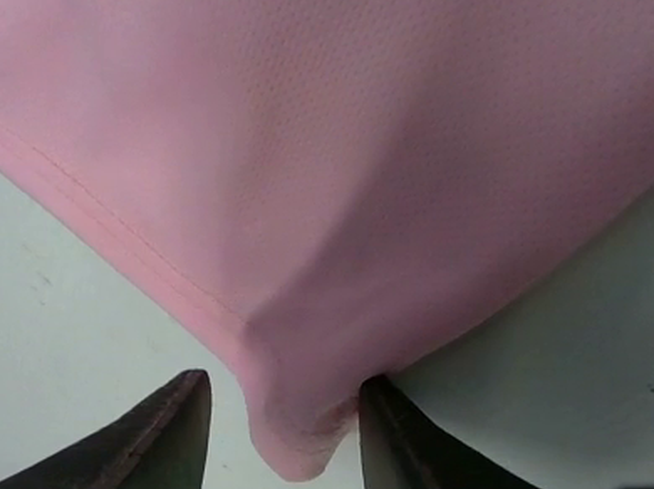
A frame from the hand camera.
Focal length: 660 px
What's the distance to point [376, 444] from the camera position in centimetres?
It's roughly 12.2 centimeters from the lens.
Depth estimate for point [265, 364], please. Answer in centimetres.
The camera is 14.4 centimeters from point [265, 364].
I need to know: is point [341, 486] nearer the camera than point [195, 406] is? (Y/N)
N
What's the distance to point [337, 193] from the camera position in centimetres?
It's about 11.4 centimeters away.
